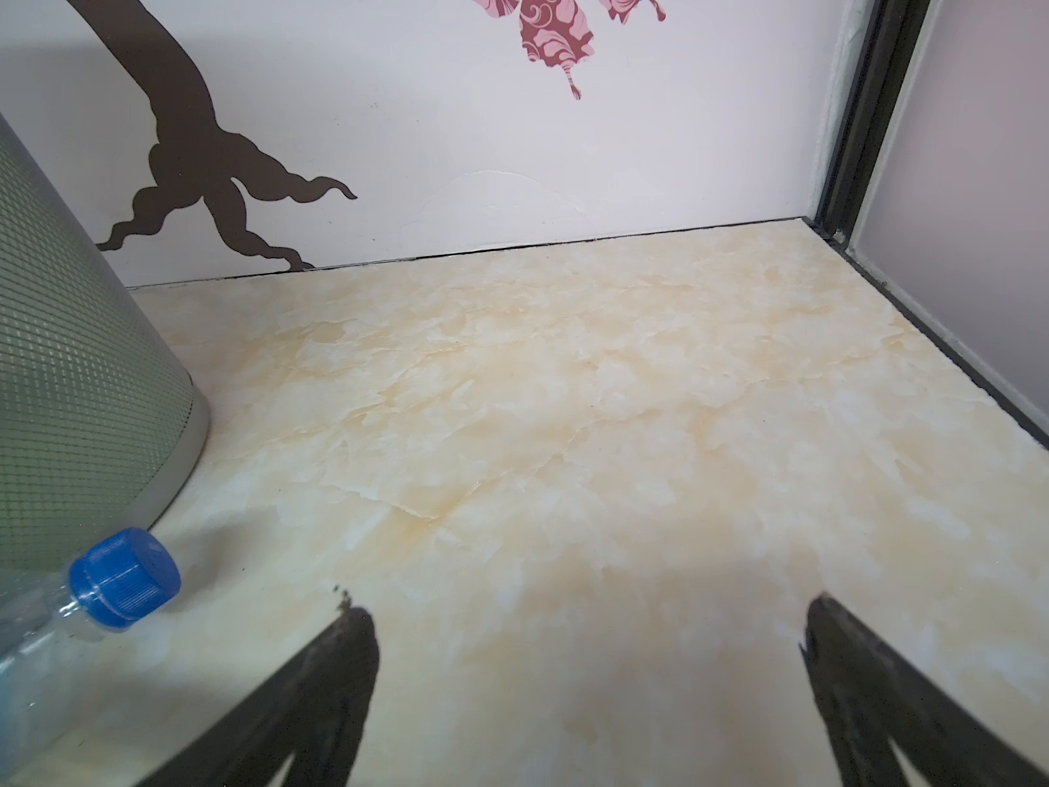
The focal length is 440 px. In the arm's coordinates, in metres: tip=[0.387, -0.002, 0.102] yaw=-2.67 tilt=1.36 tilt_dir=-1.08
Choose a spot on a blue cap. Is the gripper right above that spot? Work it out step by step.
Blue cap: at (124, 576)
Where the gripper would land: (602, 751)
Offset right in the image ~ -0.180 m
Offset up in the image ~ 0.046 m
Image right, in the arm's axes = (cos(yaw), sin(yaw)) = (cos(-2.67), sin(-2.67)) = (-0.891, -0.454)
Image up, in the arm's axes = (-sin(yaw), cos(yaw)) = (0.454, -0.891)
Move = offset right * image right + offset up * image up = -0.180 * (-0.891, -0.454) + 0.046 * (0.454, -0.891) = (0.181, 0.041) m
Goal = tip + move = (0.387, -0.002) + (0.181, 0.041) = (0.568, 0.039) m
Distance to move = sqrt(0.181**2 + 0.041**2) = 0.186 m
Lined up (within 0.02 m)? 0.186 >= 0.02, so no
